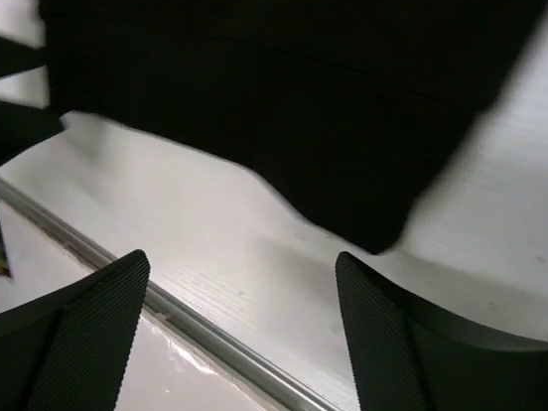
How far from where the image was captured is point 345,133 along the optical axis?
0.161 m

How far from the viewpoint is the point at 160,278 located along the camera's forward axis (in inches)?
11.80

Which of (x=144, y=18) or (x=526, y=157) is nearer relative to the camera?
(x=526, y=157)

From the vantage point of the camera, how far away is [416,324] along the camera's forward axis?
8.1cm

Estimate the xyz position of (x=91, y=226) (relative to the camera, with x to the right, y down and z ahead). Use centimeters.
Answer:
(-16.3, 1.9, 33.9)

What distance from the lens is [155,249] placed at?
0.954 ft

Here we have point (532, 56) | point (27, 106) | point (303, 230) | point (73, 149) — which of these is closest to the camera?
point (532, 56)

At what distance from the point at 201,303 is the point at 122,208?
9.7 cm

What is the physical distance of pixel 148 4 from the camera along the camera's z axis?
209 millimetres

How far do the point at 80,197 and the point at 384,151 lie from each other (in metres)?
0.279

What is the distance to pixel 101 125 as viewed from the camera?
0.927 feet

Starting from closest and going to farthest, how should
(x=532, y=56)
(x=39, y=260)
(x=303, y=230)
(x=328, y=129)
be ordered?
(x=532, y=56)
(x=328, y=129)
(x=303, y=230)
(x=39, y=260)

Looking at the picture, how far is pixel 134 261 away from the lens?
13.0cm

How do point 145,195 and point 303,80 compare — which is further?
point 145,195

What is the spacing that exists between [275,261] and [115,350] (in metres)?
0.121

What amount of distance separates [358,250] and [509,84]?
0.301 ft

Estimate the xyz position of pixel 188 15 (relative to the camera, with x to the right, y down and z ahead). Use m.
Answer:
(-0.044, -0.096, 0.196)

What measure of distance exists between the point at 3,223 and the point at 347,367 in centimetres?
45.0

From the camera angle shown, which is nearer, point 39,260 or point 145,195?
point 145,195

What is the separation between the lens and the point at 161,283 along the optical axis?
0.989 ft

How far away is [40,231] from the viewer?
15.90 inches

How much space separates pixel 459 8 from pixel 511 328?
0.123 metres

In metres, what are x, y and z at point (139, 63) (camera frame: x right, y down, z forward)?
(-0.077, -0.082, 0.221)
